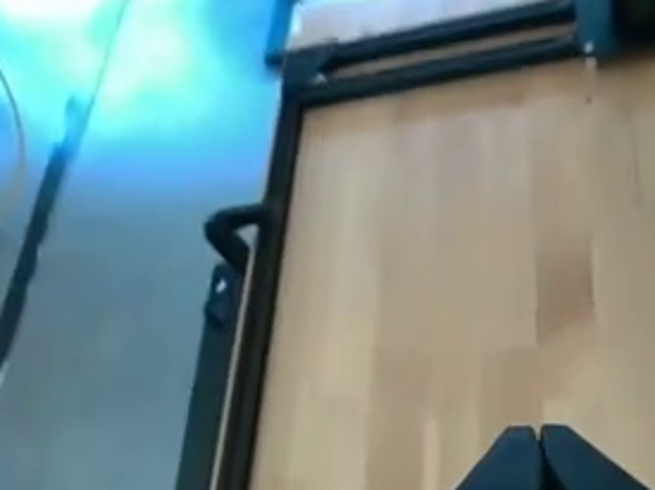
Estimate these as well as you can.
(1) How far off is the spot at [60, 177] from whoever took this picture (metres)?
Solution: 2.519 metres
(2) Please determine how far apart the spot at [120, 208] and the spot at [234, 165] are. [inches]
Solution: 14.1 inches
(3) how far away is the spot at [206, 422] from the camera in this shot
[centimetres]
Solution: 111.4 centimetres
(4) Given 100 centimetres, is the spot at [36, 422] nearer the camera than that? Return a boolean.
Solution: false
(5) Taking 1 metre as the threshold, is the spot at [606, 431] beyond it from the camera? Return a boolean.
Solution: false
